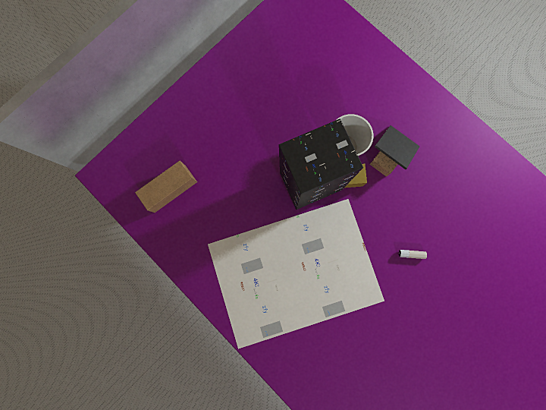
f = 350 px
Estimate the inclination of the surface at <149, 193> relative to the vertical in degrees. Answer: 90 deg
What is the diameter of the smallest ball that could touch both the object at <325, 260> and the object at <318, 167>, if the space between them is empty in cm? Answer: 1.1 cm
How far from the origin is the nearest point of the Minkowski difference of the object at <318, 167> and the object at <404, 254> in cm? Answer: 16.1 cm
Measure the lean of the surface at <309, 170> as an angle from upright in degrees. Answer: 90 deg
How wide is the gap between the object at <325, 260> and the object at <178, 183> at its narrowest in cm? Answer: 11.6 cm
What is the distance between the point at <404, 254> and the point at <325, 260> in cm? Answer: 15.1 cm
